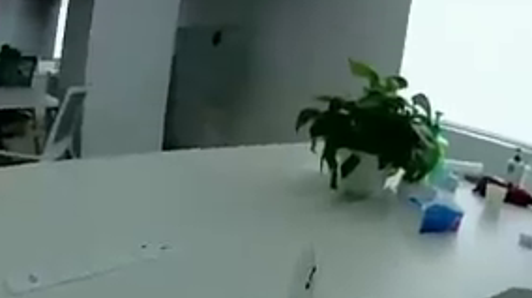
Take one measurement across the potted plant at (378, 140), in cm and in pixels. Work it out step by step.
Real size ≈ 33.7 cm
Opposite edges: (334, 96), (419, 181)
Size in pixels = √((419 - 334)² + (181 - 96)²) = 120 px
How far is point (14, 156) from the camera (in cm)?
151.3
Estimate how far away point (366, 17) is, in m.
2.685
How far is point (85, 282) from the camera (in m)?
0.484
